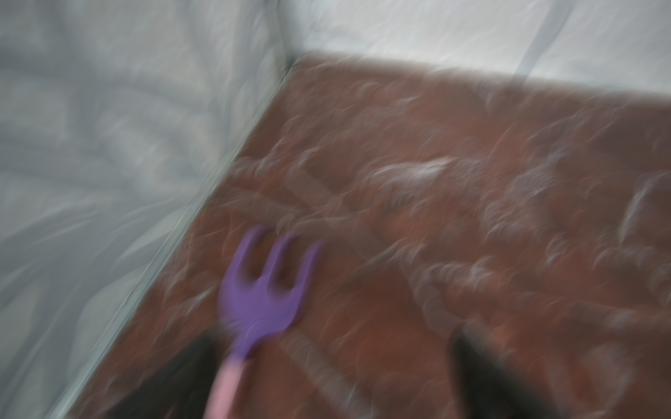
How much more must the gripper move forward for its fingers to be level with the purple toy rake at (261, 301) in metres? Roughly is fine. Approx. 0.08 m
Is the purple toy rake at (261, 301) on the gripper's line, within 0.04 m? No
